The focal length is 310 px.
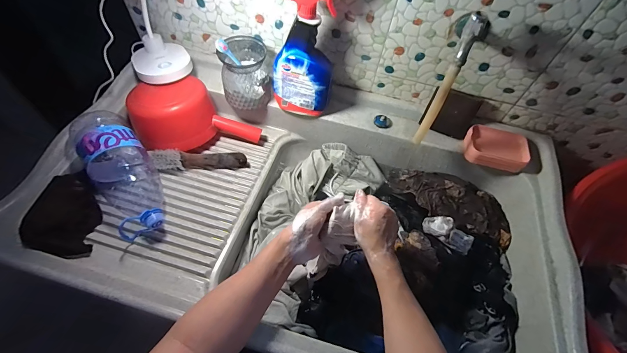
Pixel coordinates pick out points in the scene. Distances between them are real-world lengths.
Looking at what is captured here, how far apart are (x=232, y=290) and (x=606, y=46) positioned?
28.52 inches

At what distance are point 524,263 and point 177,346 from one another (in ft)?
2.034

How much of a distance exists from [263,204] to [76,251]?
0.340 m

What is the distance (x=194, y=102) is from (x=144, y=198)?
22.4 cm

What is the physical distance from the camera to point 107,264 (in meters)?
0.514

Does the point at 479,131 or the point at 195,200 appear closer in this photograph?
the point at 195,200

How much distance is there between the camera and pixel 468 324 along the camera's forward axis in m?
0.566

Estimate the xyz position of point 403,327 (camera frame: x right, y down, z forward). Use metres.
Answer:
(0.124, 0.209, 0.421)

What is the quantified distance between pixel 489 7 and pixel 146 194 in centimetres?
68.4

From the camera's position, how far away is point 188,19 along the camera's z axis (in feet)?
2.283

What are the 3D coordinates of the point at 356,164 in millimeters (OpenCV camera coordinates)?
(105, -28, 735)

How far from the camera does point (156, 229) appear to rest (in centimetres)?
56.5

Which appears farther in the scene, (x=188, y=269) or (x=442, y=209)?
(x=442, y=209)

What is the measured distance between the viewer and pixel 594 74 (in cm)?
55.9

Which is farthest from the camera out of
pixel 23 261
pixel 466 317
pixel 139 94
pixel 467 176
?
pixel 467 176

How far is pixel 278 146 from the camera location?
2.439ft

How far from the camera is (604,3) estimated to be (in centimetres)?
47.0

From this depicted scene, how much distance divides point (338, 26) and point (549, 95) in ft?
1.468

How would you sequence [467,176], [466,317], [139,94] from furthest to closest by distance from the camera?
[467,176]
[139,94]
[466,317]

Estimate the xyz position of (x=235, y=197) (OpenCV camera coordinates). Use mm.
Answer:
(-163, 44, 636)

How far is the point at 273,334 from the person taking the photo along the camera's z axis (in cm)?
45.2

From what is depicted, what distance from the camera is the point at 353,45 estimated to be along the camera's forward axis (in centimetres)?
64.0

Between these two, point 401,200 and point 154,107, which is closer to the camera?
point 154,107
